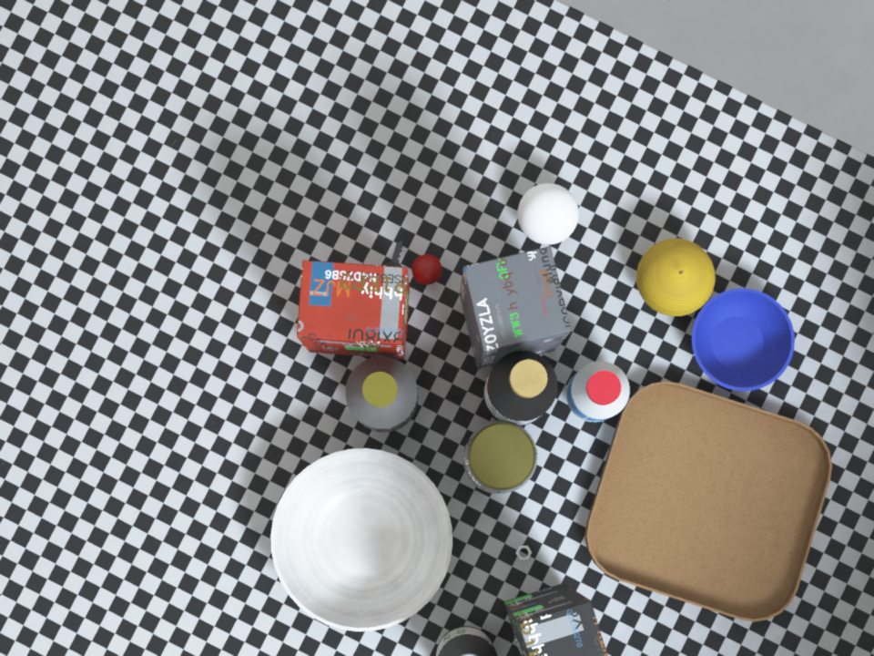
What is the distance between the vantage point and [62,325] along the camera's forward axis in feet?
5.452

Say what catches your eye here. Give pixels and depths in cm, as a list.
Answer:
- box (353, 309): 150.1 cm
- jar (500, 456): 154.1 cm

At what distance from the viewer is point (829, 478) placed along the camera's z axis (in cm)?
162.9

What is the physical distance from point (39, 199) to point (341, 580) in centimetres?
45.7

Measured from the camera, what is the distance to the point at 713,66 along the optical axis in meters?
2.559

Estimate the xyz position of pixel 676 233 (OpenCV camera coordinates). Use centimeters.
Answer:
(22.6, -8.9, 167.2)

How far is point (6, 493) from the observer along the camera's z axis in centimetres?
164.7

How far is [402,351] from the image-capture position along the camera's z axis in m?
1.570

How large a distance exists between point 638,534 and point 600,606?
0.247ft

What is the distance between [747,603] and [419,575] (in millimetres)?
305

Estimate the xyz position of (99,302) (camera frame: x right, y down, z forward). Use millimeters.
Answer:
(-317, -24, 1664)

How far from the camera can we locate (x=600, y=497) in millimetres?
1645

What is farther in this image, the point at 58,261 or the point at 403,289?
the point at 58,261

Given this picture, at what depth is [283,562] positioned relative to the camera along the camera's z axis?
1.602 metres

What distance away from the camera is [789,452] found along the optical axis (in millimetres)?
1650

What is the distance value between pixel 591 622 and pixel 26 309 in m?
0.637

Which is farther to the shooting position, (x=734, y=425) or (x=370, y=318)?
(x=734, y=425)
